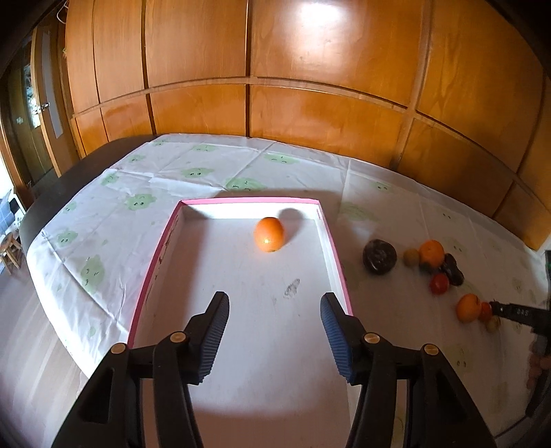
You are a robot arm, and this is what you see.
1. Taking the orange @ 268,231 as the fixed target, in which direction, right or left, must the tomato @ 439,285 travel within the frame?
Left.
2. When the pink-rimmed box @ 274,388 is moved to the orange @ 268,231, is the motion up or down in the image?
Up.
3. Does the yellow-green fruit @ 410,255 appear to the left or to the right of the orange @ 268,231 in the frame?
Right.
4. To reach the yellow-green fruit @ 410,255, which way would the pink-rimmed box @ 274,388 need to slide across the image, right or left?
Right.
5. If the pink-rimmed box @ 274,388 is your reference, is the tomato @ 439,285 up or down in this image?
Up.
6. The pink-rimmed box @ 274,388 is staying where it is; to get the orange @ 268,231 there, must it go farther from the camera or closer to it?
Closer.
